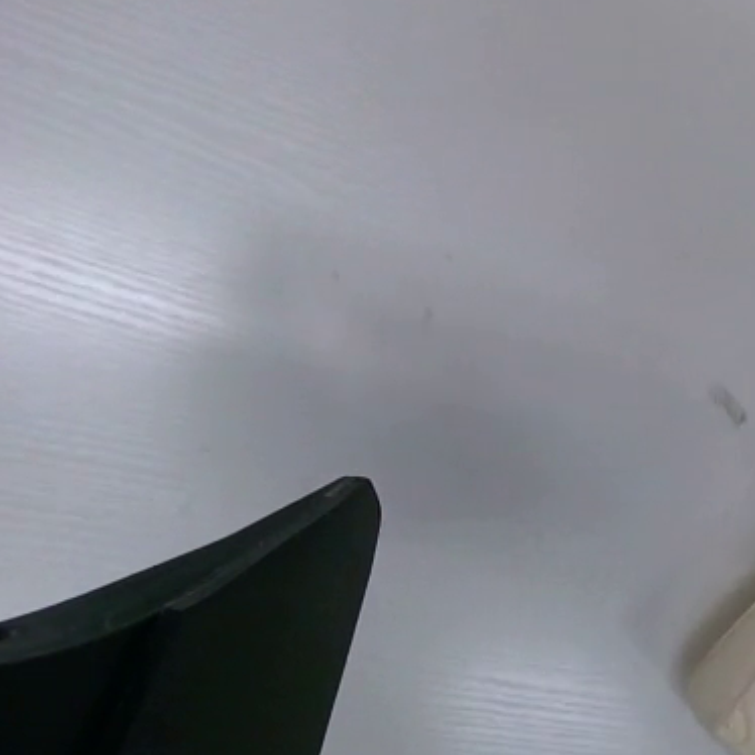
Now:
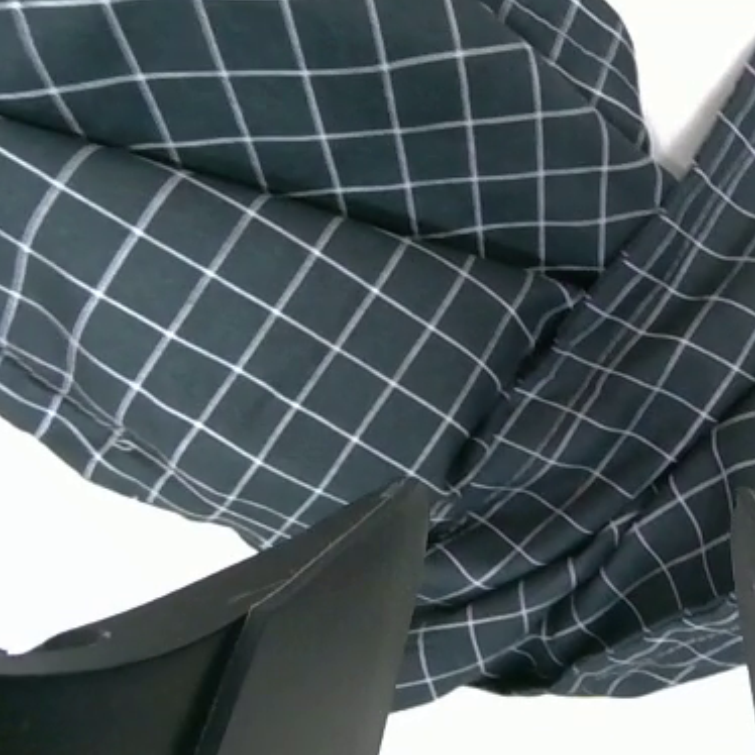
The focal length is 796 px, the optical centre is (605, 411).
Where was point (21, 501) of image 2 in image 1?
out of view
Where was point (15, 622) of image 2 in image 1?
out of view
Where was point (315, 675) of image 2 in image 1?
on the gripper
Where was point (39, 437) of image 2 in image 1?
out of view
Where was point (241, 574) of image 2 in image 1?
on the gripper
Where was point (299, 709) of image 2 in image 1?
on the gripper
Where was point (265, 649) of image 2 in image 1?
on the gripper
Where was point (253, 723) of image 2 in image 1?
on the gripper
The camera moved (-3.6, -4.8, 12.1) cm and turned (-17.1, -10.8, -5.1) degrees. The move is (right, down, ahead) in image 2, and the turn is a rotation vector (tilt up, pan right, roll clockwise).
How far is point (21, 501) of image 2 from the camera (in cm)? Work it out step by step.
In image 1: out of view, so can't triangulate
Depth ≈ 24.9 cm
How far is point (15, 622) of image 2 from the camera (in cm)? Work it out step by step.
In image 1: out of view, so can't triangulate
Depth ≈ 26.6 cm
